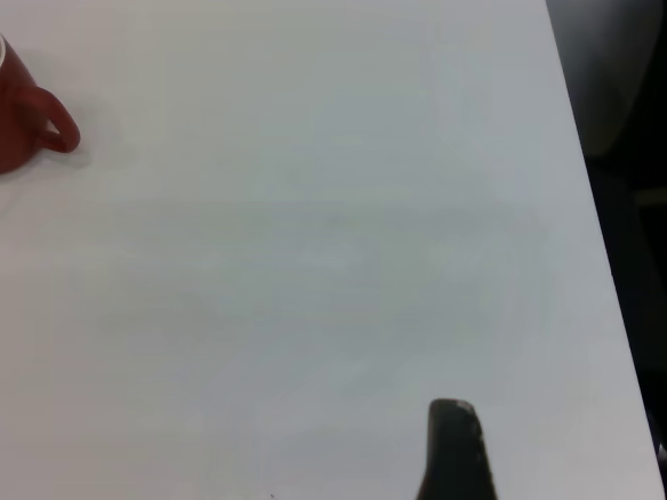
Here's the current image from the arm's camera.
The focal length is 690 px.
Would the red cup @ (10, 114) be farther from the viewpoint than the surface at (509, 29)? nope
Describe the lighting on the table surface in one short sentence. The table is lit by soft, fairly even light with faint reflections.
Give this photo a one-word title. Tabletop
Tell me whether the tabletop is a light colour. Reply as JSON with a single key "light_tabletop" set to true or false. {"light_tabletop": true}
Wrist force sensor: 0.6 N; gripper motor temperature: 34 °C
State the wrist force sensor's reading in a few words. 0.6 N
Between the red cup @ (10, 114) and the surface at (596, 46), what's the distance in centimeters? 65.3 cm
